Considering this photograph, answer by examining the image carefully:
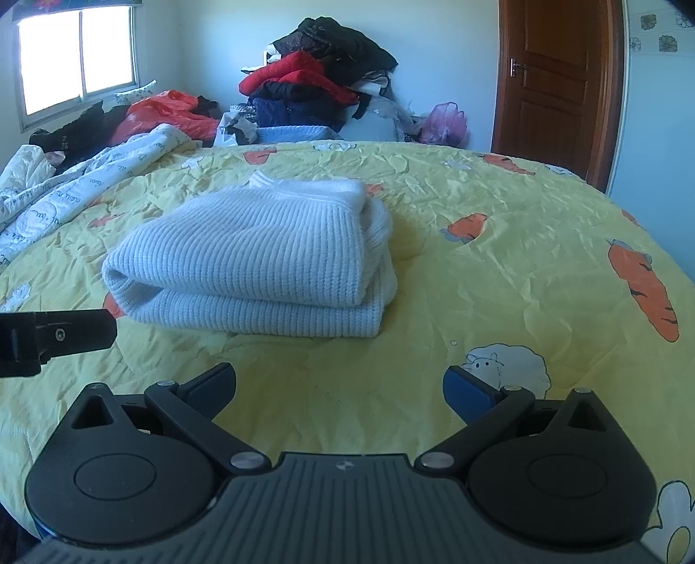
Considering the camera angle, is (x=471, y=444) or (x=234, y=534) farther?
(x=471, y=444)

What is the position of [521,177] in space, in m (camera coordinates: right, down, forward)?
(0.361, -0.230, 0.559)

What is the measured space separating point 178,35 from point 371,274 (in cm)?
324.9

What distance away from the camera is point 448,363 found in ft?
0.70

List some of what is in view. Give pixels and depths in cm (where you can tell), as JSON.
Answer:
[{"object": "brown panelled wooden door", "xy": [551, 82], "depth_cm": 157.9}, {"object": "yellow bedspread", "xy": [499, 269], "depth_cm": 30.2}, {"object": "sunlit window", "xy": [78, 52]}]

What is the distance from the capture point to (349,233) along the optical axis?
229 millimetres

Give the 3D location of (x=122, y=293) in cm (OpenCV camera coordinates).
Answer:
(-17.5, 0.2, 21.4)

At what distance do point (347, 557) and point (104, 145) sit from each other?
1.29 m

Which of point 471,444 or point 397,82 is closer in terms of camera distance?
point 471,444

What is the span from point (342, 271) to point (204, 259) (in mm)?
95

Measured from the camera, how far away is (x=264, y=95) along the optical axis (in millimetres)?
1570

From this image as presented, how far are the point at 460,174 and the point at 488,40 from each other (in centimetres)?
200.7

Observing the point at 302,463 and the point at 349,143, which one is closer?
the point at 302,463

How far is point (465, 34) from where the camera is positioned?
160.4 cm

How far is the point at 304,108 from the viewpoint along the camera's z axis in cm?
153.5

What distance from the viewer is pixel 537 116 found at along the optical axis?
177.0 cm

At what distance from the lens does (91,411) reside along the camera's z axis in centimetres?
6.5

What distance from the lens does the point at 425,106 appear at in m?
2.01
